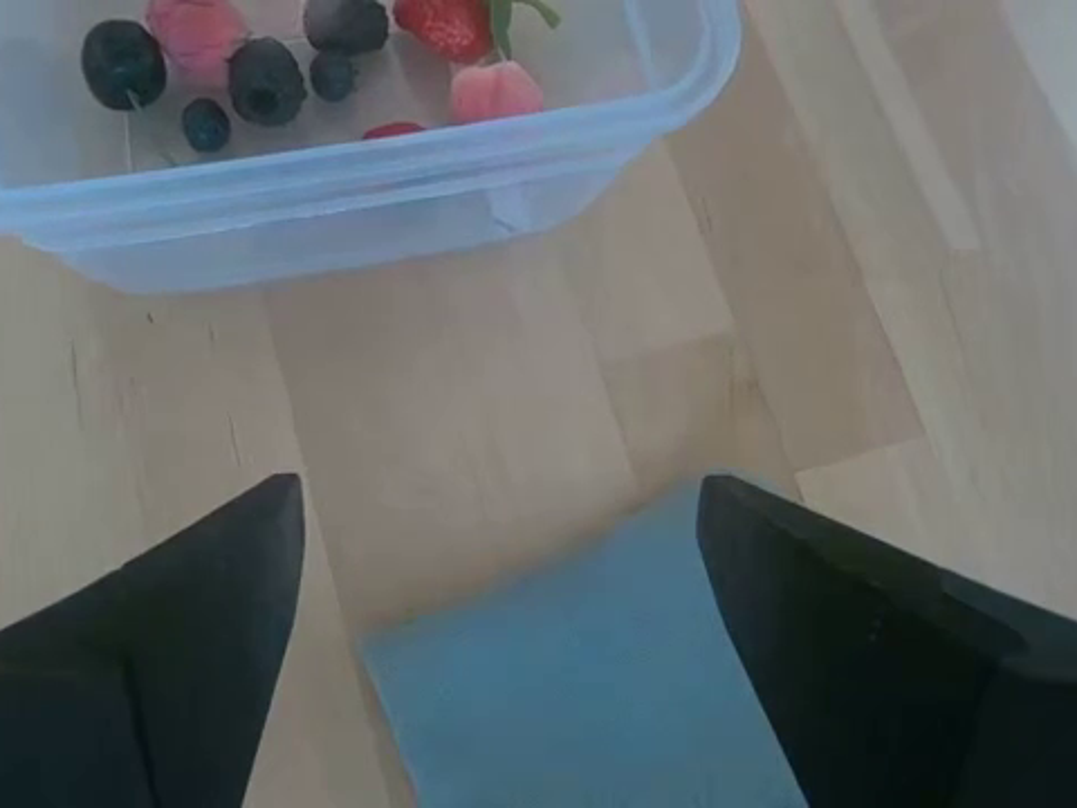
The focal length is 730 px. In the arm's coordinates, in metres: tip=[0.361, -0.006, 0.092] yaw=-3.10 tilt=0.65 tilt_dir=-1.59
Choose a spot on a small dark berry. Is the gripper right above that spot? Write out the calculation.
Small dark berry: pixel (203, 120)
Going straight down, the gripper lands at: (458, 569)
Error right in the picture ≈ -0.079 m
Error up in the picture ≈ 0.131 m
Picture right, in the arm's axes = (cos(yaw), sin(yaw)) = (cos(-3.10), sin(-3.10)) = (-0.999, -0.042)
Picture up, in the arm's axes = (-sin(yaw), cos(yaw)) = (0.042, -0.999)
Move = error right × picture right + error up × picture up = -0.079 × (-0.999, -0.042) + 0.131 × (0.042, -0.999) = (0.084, -0.128) m
Goal = tip + move = (0.361, -0.006) + (0.084, -0.128) = (0.445, -0.134) m
Length of the move = √(0.084² + (-0.128)²) = 0.153 m
Lined up (within 0.02 m)? 0.153 ≥ 0.02, so no
